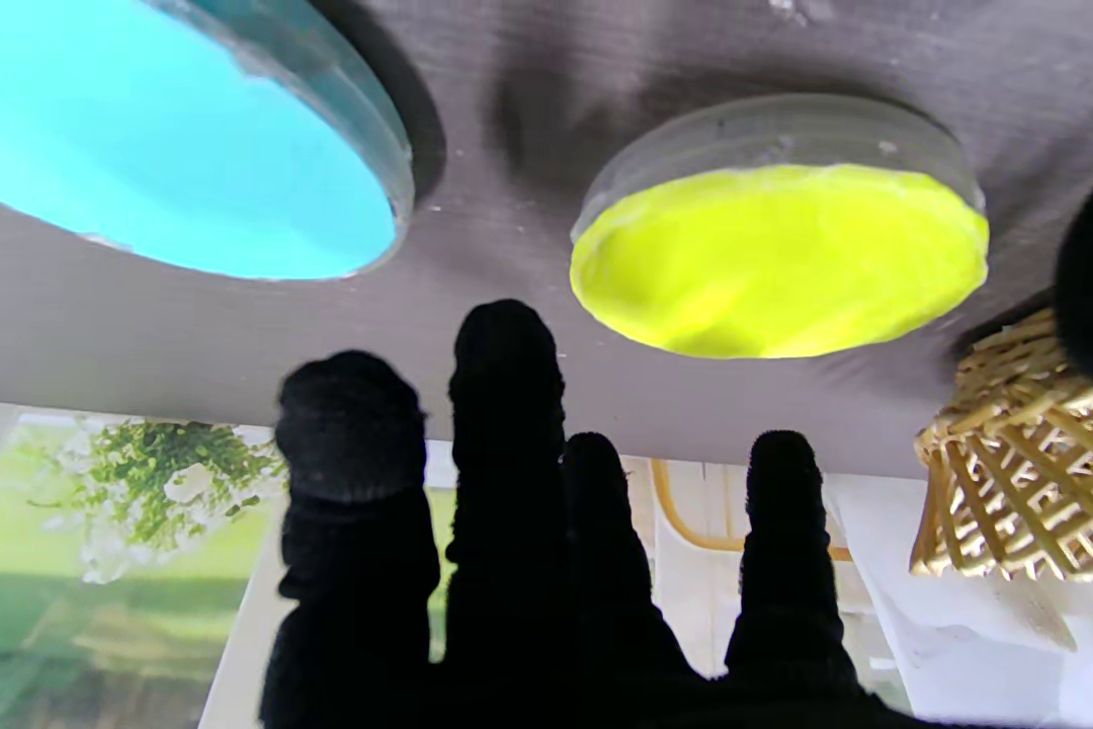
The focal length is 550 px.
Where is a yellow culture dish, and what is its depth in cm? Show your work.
Position in the image: (781, 259)
Edges: (572, 261), (985, 261)
Span in pixels = 985 - 572 = 413 px
Physical span ≈ 8.2 cm
Depth = focal length × physical span / span in pixels = 550 × 8.2 / 413 = 10.9 cm
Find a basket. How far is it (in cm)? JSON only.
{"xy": [1056, 489], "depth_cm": 13.8}
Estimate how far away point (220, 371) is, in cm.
27.9
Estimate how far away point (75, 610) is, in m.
0.384
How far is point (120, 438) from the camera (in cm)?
44.5
